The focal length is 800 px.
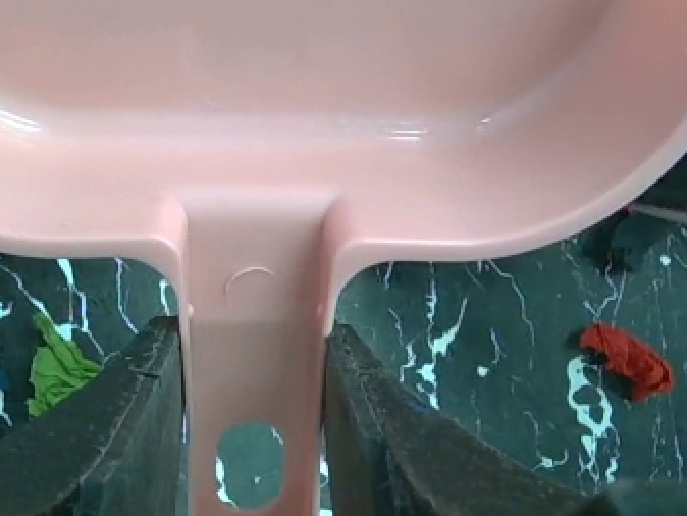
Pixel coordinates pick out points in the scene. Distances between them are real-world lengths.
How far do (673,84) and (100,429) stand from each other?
0.316ft

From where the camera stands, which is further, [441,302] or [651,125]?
[441,302]

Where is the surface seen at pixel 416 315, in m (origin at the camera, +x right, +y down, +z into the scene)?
(0.037, 0.030, 0.423)

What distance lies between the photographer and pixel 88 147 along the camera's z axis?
131mm

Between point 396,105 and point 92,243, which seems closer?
point 92,243

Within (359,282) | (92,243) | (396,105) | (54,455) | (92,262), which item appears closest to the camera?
(54,455)

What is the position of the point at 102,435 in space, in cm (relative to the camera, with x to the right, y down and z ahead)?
(-2.7, 2.0, 8.7)

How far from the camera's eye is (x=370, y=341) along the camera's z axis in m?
0.411

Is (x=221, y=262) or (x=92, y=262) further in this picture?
(x=92, y=262)

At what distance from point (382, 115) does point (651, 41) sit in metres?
0.044

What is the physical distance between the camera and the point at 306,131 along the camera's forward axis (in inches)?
5.48

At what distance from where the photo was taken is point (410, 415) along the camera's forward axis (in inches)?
3.88

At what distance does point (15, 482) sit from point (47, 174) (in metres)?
0.068

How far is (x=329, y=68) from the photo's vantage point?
0.134 meters

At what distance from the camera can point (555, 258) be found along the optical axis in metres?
0.456

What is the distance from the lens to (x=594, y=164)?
131 mm

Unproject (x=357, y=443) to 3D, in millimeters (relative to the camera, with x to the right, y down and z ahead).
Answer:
(1, 20, 89)

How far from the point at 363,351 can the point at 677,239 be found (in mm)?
408

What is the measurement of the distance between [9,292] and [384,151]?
10.82 inches

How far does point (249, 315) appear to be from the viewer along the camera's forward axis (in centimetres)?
13.8

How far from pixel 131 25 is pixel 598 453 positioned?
0.383 m

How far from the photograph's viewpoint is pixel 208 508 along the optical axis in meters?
0.155

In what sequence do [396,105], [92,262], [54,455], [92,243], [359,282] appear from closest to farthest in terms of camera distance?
1. [54,455]
2. [92,243]
3. [396,105]
4. [92,262]
5. [359,282]
